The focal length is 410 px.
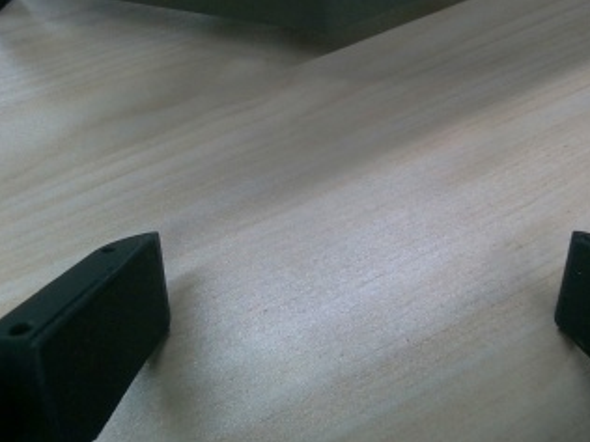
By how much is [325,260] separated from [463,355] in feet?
0.111

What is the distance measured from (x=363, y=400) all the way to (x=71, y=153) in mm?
90

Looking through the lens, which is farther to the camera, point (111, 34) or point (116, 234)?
point (111, 34)

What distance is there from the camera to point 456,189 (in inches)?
3.74

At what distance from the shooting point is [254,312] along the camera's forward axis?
84 mm

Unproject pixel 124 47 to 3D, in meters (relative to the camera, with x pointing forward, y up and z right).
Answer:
(0.122, 0.051, -0.050)

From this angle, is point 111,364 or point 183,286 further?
point 183,286

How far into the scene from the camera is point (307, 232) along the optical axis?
0.092 meters

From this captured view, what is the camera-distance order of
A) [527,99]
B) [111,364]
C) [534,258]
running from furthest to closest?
[527,99], [534,258], [111,364]

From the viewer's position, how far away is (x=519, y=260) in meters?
0.086

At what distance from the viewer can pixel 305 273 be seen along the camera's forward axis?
8.7 cm

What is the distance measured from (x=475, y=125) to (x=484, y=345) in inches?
2.23

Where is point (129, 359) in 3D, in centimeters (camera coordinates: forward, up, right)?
(6.8, -2.3, -2.7)

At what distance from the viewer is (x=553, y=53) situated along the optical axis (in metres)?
0.114

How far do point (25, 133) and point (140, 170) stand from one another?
3.4cm

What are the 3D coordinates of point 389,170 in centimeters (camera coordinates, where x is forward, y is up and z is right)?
(9.8, 1.2, 2.3)

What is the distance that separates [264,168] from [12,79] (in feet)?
0.258

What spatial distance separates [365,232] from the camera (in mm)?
91

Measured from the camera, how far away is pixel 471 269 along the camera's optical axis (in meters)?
0.086

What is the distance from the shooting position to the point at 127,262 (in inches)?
2.66

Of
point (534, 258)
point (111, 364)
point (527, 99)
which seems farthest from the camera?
point (527, 99)

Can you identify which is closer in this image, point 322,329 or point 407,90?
point 322,329

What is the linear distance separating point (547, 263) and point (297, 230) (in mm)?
56
